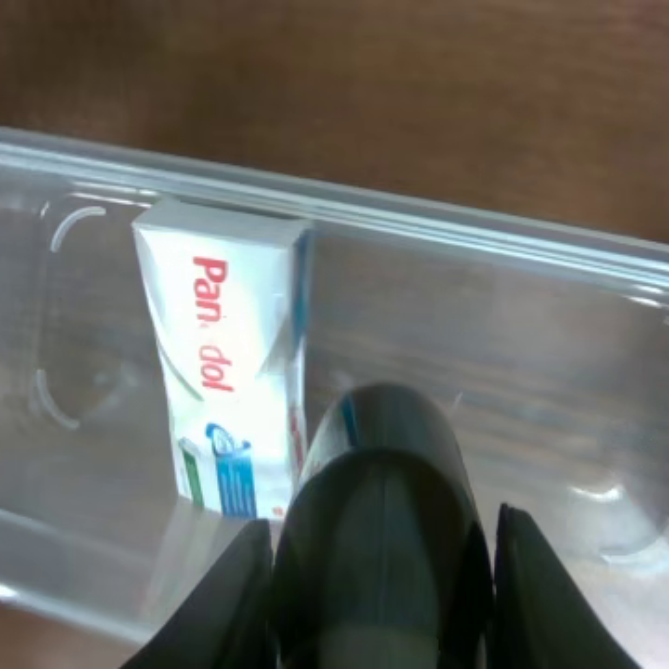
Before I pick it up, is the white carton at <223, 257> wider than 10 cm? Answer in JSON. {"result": false}
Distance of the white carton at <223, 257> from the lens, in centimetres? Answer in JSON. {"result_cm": 17.6}
